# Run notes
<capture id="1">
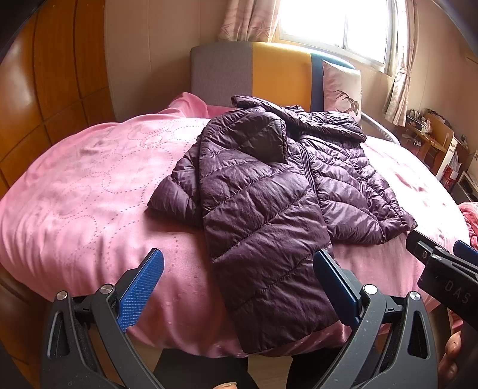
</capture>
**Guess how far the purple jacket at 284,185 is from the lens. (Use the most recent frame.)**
~22.6 centimetres

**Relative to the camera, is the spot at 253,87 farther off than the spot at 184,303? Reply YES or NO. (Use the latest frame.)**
YES

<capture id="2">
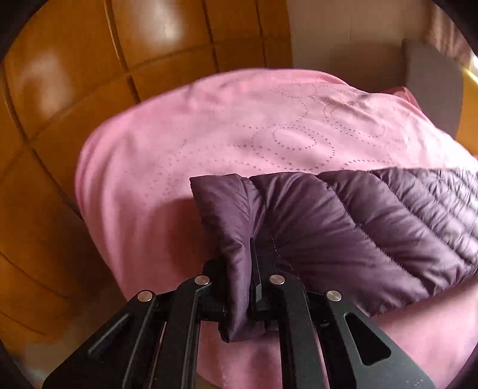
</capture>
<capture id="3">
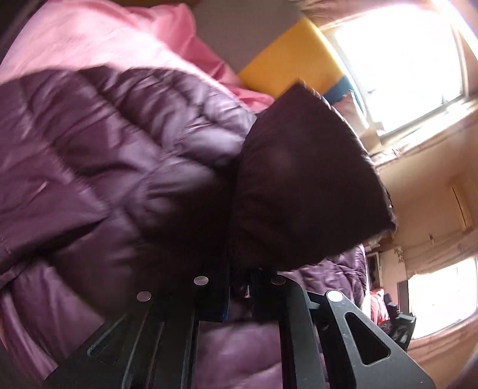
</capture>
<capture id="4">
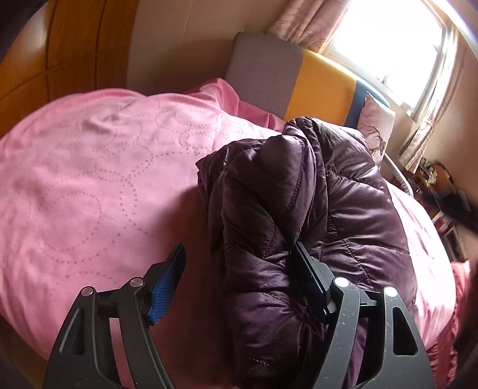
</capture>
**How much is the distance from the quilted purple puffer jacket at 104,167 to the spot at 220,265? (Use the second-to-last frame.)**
~8.6 centimetres

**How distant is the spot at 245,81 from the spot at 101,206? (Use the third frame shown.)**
~89.0 centimetres

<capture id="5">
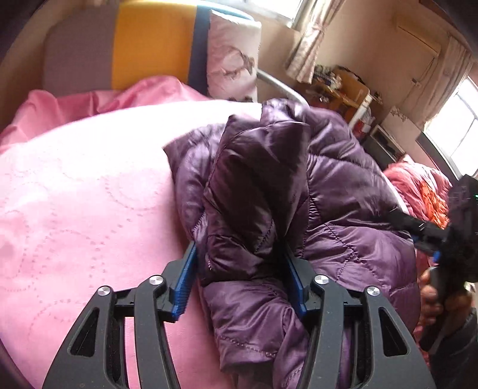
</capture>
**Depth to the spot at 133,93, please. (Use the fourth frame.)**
~43.6 centimetres

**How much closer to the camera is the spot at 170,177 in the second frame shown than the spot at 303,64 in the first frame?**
72.0 centimetres

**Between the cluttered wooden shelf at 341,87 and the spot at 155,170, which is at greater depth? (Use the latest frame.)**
the cluttered wooden shelf at 341,87

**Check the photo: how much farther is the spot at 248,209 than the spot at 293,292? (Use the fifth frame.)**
~2.0 centimetres

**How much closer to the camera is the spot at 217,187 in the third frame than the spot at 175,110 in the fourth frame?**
25.0 centimetres

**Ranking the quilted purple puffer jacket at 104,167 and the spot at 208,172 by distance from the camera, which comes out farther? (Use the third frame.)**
the spot at 208,172

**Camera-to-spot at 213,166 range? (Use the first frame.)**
~27.3 centimetres

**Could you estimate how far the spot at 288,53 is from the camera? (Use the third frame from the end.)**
~65.0 centimetres

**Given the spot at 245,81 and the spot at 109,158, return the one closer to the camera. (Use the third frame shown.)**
the spot at 109,158

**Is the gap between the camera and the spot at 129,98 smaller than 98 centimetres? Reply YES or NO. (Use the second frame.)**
YES

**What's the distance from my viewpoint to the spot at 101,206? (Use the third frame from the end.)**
~7.8 centimetres

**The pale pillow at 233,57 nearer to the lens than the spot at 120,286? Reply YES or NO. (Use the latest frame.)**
NO

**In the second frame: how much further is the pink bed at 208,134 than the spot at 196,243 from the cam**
~10.9 centimetres

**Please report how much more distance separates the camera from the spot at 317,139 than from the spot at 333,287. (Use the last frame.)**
~8.8 centimetres

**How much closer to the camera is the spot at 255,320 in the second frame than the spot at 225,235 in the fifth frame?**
3.7 centimetres

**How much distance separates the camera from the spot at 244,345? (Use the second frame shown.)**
~8.9 centimetres

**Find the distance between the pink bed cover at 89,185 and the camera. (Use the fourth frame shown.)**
~19.9 centimetres

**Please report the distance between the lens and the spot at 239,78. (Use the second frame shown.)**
~37.9 centimetres

